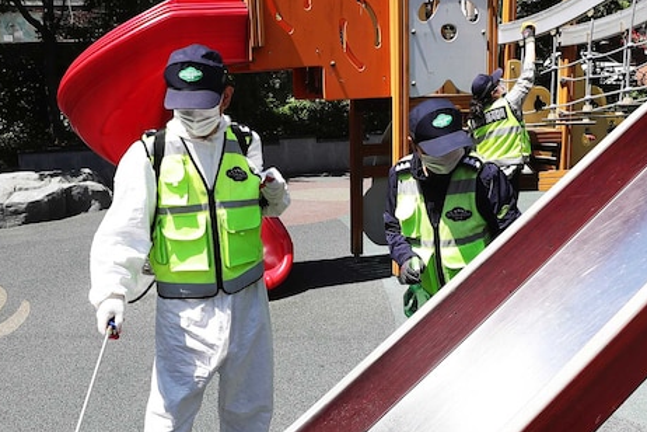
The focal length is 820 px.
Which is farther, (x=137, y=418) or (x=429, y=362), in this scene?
(x=137, y=418)

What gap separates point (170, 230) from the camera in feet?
10.9

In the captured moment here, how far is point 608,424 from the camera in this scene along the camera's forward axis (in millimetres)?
4368

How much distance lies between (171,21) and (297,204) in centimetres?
776

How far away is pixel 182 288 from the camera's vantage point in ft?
10.8

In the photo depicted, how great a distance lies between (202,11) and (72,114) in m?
1.26

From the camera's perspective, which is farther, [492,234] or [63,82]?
[63,82]

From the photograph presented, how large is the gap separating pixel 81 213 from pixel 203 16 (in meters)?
8.00

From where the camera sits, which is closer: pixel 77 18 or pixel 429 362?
pixel 429 362

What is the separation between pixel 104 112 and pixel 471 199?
11.9ft

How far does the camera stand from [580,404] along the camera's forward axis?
2.22 meters

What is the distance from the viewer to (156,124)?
256 inches

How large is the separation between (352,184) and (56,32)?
12.5 metres

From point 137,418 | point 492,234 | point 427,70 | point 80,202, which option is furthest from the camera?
point 80,202

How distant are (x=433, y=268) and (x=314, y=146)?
1614 centimetres

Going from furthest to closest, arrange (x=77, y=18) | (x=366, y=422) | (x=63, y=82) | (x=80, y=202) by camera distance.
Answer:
1. (x=77, y=18)
2. (x=80, y=202)
3. (x=63, y=82)
4. (x=366, y=422)

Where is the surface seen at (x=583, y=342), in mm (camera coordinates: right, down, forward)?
(893, 434, 2758)

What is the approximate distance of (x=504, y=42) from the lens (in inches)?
296

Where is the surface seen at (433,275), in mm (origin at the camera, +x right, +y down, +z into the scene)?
(500, 270, 3705)

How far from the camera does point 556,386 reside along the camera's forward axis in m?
2.21

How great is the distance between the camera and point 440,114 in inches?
138

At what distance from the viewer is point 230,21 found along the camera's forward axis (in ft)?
22.0

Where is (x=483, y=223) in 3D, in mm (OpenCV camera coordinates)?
(713, 35, 3627)
